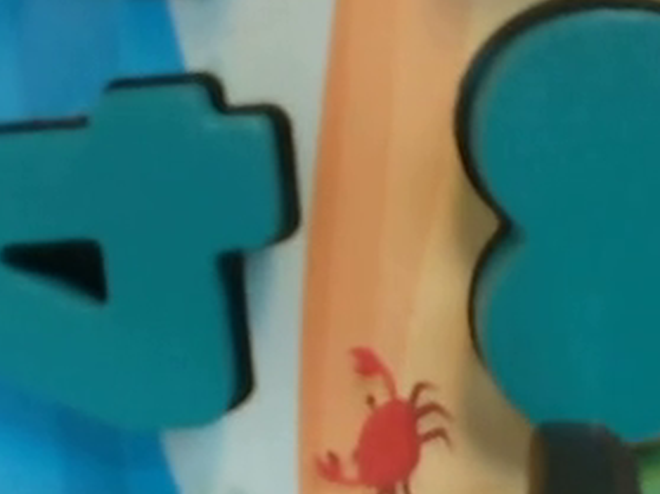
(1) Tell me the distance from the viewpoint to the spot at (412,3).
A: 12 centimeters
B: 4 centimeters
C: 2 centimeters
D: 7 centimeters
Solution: A
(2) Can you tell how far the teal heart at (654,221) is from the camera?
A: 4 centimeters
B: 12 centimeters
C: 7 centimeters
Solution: B
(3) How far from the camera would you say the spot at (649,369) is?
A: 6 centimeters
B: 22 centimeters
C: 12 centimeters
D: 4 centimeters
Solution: C
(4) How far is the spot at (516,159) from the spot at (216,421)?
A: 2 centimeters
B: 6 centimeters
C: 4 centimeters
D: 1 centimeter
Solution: C
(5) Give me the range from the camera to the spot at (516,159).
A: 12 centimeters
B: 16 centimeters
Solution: A
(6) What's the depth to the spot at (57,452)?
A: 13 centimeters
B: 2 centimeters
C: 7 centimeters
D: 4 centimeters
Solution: A
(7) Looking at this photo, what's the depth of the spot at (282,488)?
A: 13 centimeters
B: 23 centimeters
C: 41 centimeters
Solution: A
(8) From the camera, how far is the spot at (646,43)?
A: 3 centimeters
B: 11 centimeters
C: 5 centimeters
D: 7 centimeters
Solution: B
